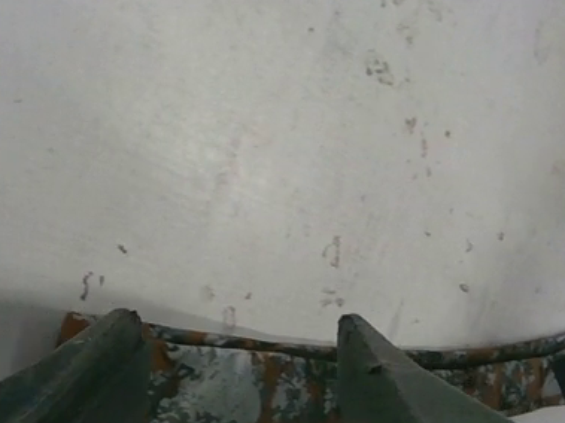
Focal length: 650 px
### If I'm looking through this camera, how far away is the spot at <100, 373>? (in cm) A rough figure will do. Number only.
10

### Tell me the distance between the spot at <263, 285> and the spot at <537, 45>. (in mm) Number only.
233

